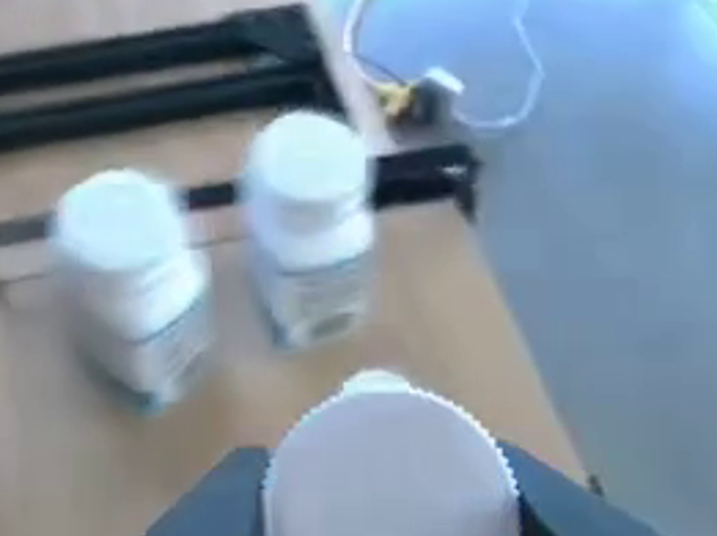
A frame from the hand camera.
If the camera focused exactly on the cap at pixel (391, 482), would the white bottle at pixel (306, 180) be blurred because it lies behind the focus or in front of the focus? Behind the focus.
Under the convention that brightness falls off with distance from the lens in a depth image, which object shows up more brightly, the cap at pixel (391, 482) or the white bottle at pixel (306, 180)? The cap.
